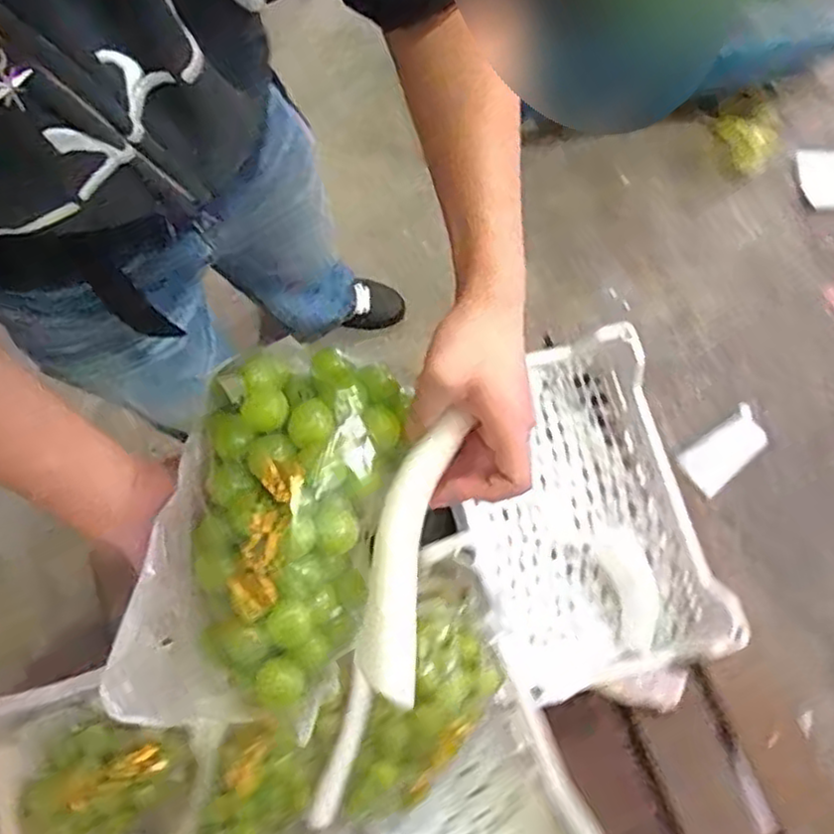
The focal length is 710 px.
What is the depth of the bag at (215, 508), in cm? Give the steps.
Edge pixels: (329, 345), (194, 722)
True size ≈ 26.0 cm
Size in the image = √((329 - 194)² + (722 - 345)²) = 400 px
Distance = focal length · true size / size in the image = 710 · 26.0 / 400 = 46.1 cm
